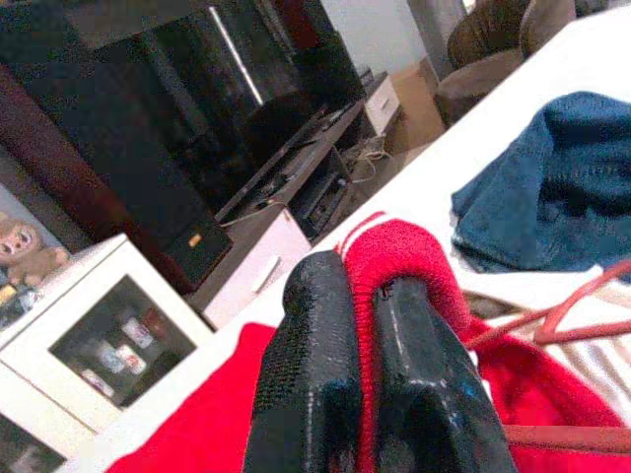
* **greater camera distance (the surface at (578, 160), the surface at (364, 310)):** surface at (578, 160)
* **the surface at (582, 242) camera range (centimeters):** 43.4
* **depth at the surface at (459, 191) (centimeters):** 57.8
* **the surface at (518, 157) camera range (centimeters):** 45.0
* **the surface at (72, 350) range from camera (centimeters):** 91.4
